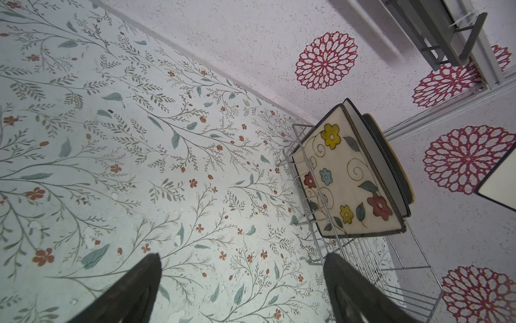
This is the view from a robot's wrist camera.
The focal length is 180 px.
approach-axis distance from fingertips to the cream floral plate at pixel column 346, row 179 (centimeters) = 22.7
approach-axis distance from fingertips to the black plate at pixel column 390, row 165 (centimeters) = 19.4
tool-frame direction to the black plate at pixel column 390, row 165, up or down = down
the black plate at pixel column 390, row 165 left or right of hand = right
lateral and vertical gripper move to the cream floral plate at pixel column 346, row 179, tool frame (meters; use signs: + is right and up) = (0.199, -0.096)
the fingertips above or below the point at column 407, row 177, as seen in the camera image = below
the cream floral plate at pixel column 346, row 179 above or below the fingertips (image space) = above
